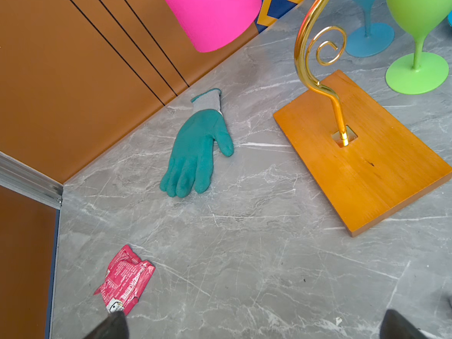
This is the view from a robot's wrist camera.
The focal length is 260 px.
After mirroring the image left-to-right, which would appear higher, the red packet at (129,272) or the green glove? Answer: the green glove
Which way should the red packet at (129,272) slide to reach the nearer side edge of the photo, left or right? Answer: left
A person stands in front of the camera, facing it. Which of their hands, right or left, is farther from the red packet at (129,272)? Answer: left
Would a rule saying the gripper must be to the right of the green glove, in the camera's view, be satisfied? Answer: yes
Looking from the bottom of the picture upward, is the red packet at (129,272) seen later than the green glove? Answer: no
